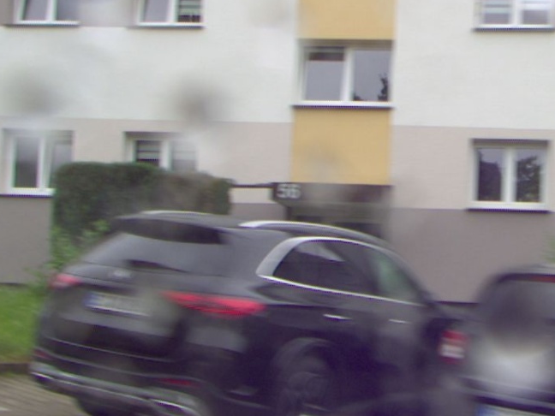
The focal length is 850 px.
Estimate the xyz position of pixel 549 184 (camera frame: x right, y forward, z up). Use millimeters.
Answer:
(4234, 12804, 382)

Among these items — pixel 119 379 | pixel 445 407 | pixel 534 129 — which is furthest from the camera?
pixel 534 129

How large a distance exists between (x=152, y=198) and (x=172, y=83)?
2995 mm

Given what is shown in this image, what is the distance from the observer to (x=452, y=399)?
510 centimetres

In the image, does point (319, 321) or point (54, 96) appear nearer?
point (319, 321)

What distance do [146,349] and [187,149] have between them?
9.36 m

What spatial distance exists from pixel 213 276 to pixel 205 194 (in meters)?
6.62

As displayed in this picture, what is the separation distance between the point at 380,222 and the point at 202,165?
3003mm

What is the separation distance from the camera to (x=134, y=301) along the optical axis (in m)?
5.58

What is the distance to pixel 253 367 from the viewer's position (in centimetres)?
533

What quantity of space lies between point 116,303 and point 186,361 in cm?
64

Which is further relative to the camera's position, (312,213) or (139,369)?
(312,213)

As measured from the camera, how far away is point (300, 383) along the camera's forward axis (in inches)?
221

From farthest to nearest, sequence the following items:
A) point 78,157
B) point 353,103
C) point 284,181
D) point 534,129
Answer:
point 353,103 → point 78,157 → point 284,181 → point 534,129

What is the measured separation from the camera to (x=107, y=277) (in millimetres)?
5706

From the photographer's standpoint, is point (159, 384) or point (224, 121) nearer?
point (159, 384)

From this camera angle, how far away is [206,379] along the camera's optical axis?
522 cm

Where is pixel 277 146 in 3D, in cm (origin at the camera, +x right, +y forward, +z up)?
(5, 1391, 93)

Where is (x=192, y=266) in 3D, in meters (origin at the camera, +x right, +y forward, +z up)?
(-0.53, 5.58, -0.37)

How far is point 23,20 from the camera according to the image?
16.0m

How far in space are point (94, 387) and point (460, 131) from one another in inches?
350

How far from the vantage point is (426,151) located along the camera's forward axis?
1324 centimetres

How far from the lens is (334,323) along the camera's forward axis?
5.94 meters
